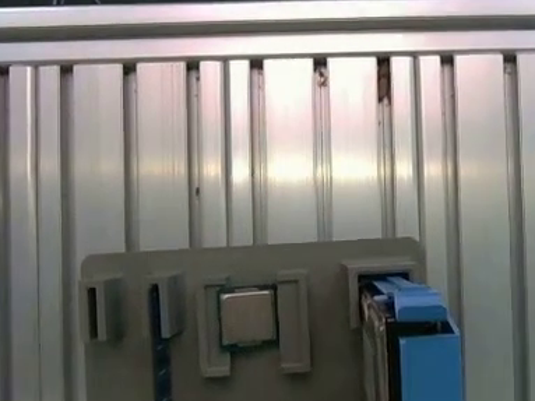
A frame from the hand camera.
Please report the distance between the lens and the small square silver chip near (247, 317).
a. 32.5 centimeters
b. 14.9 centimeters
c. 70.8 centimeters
a. 32.5 centimeters
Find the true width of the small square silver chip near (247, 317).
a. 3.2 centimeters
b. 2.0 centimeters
a. 3.2 centimeters
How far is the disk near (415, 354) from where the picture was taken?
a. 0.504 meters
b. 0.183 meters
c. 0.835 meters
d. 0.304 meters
b. 0.183 meters
